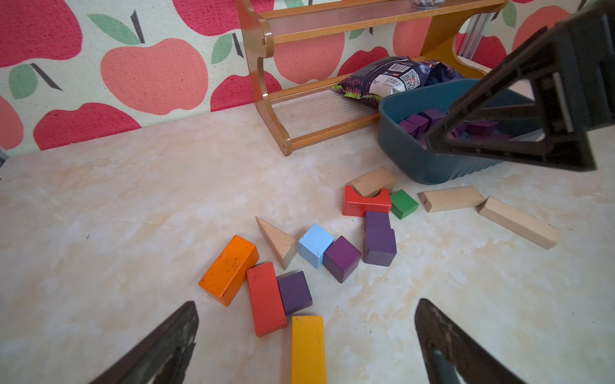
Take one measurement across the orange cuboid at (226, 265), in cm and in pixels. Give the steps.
True size ≈ 3.8 cm
Edges: (216, 258), (245, 279)
Apparent size = sqrt((245 - 216)^2 + (279 - 258)^2) = 36 px
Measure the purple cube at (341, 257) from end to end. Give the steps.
True size ≈ 3.7 cm
Edges: (329, 271), (353, 245)
Apparent size = sqrt((353 - 329)^2 + (271 - 245)^2) = 35 px
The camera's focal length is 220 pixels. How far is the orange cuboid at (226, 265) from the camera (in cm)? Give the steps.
Depth = focal length * true size / apparent size = 220 * 3.8 / 36 = 23.2 cm
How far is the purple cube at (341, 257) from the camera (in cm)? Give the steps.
Depth = focal length * true size / apparent size = 220 * 3.7 / 35 = 23.3 cm
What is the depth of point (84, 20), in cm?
35.7
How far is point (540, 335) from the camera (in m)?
0.203
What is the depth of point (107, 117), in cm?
44.9
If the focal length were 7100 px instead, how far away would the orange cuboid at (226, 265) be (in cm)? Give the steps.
Depth = focal length * true size / apparent size = 7100 * 3.8 / 36 = 749.4 cm
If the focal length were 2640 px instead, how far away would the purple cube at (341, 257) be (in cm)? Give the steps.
Depth = focal length * true size / apparent size = 2640 * 3.7 / 35 = 279.1 cm
